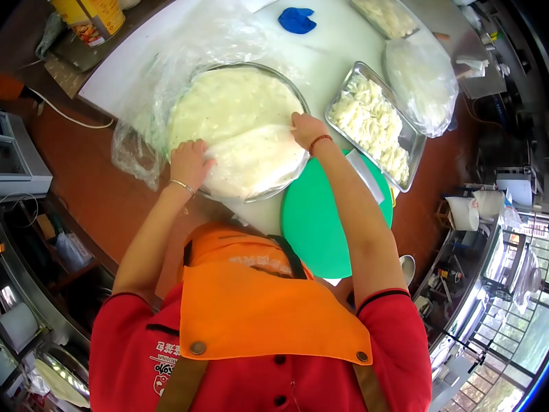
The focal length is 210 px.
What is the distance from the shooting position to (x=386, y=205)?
660 mm

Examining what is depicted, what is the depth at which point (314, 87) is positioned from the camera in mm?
602

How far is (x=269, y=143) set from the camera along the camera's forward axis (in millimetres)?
544

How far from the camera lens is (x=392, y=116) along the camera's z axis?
67.6 centimetres

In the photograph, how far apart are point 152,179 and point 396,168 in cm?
79.3

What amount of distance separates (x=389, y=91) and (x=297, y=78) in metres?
0.41

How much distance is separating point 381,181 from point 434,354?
147.6 centimetres

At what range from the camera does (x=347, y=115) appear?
597mm

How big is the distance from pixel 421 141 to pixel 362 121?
0.34m

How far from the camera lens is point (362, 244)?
31.7 cm

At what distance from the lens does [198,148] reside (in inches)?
17.32

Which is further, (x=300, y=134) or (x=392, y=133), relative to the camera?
(x=392, y=133)

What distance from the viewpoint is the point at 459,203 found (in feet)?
5.50

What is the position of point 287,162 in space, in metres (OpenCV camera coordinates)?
(0.036, -0.118, 0.566)

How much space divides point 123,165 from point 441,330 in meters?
2.17

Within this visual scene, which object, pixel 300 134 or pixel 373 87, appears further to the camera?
pixel 373 87

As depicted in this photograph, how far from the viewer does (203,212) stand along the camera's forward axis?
1389 mm

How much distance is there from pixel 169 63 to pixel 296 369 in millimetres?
624

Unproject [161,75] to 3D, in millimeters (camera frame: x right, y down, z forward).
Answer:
(-272, -321, 387)

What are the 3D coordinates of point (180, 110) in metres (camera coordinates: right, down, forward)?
(-0.244, -0.253, 0.475)
